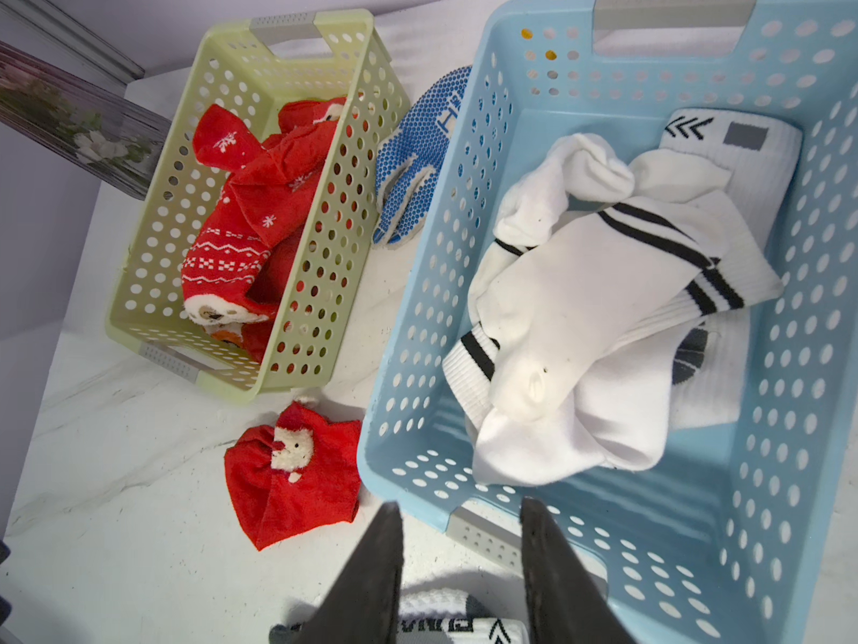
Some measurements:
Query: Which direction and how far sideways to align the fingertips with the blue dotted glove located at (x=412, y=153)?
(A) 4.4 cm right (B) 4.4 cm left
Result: (B) 4.4 cm left
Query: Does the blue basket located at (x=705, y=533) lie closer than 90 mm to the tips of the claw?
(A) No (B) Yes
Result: (A) No
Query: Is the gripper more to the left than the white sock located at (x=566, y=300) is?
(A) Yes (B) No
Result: (A) Yes
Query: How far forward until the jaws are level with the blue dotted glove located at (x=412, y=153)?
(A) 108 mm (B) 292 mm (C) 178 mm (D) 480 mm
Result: (B) 292 mm
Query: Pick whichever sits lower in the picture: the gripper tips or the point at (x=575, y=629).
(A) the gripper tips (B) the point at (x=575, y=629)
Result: (B) the point at (x=575, y=629)
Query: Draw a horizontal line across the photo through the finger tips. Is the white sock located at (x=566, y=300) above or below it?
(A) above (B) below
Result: (A) above
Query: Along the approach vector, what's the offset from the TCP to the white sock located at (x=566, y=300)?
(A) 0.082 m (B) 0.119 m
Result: (B) 0.119 m
